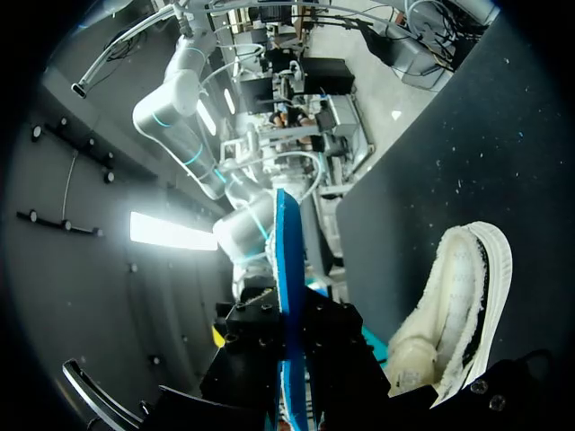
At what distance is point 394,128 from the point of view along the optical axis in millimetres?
1191

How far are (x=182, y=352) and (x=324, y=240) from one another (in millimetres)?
3298

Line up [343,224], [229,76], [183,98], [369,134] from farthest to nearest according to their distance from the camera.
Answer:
[229,76], [369,134], [343,224], [183,98]

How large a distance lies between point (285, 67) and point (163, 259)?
432.9 centimetres

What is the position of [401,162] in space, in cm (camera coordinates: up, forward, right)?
(8.9, 24.9, 16.6)

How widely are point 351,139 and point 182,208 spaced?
333.6cm

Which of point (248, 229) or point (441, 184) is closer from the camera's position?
point (441, 184)

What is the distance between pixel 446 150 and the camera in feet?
0.49

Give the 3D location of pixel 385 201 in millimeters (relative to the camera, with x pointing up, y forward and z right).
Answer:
(36, 321, 171)

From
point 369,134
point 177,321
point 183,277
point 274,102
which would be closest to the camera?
point 369,134

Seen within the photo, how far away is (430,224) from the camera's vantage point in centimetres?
20.1

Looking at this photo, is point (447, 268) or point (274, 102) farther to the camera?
point (274, 102)

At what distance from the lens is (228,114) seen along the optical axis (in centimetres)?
520.4

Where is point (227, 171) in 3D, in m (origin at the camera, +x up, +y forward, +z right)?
(0.172, 0.611, -0.224)

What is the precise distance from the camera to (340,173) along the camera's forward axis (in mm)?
2717

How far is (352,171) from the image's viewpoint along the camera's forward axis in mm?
2133

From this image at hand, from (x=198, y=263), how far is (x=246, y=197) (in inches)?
160.51

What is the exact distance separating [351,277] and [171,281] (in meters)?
3.42

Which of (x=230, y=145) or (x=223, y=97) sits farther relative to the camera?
(x=223, y=97)

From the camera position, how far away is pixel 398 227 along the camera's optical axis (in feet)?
0.95

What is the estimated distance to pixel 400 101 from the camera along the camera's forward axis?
1014 millimetres

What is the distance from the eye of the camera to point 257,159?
1384mm

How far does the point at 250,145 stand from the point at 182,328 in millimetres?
3418
